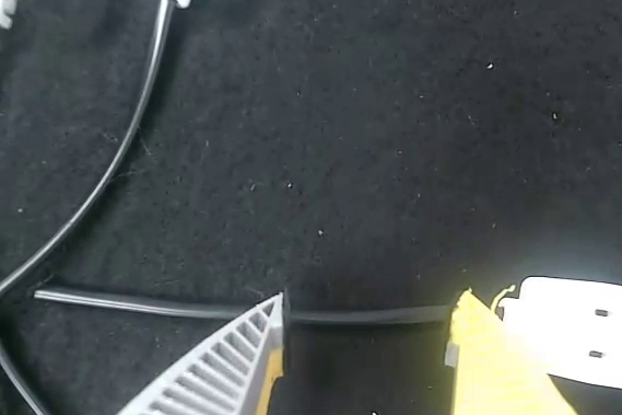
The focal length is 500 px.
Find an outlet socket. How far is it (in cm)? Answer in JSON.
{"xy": [607, 334], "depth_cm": 14.3}
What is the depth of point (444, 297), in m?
0.16
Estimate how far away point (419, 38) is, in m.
0.16
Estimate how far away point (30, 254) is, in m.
0.14
